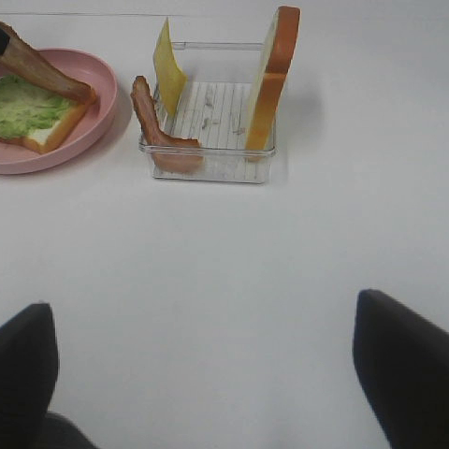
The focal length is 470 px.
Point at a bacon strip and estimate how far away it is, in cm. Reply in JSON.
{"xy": [21, 60], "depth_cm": 48.3}
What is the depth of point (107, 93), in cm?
56.3
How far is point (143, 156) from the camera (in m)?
0.513
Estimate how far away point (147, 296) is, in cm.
40.0
